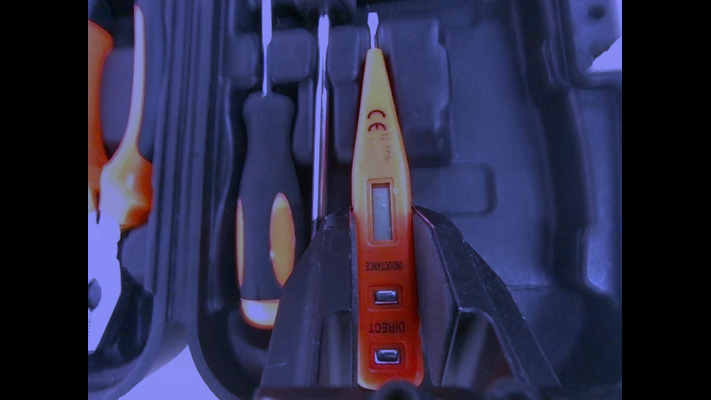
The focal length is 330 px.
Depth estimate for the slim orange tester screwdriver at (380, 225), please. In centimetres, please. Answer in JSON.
{"result_cm": 8.9}
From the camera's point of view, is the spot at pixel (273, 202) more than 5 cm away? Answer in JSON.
{"result": true}
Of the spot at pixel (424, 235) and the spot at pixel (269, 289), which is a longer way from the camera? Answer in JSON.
{"result": "spot at pixel (269, 289)"}
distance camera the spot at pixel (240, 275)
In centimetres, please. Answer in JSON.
{"result_cm": 11.0}
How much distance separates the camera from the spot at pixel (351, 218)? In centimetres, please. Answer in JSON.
{"result_cm": 9.0}
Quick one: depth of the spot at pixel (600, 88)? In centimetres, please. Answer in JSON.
{"result_cm": 9.5}
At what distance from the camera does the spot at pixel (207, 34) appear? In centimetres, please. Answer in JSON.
{"result_cm": 11.8}
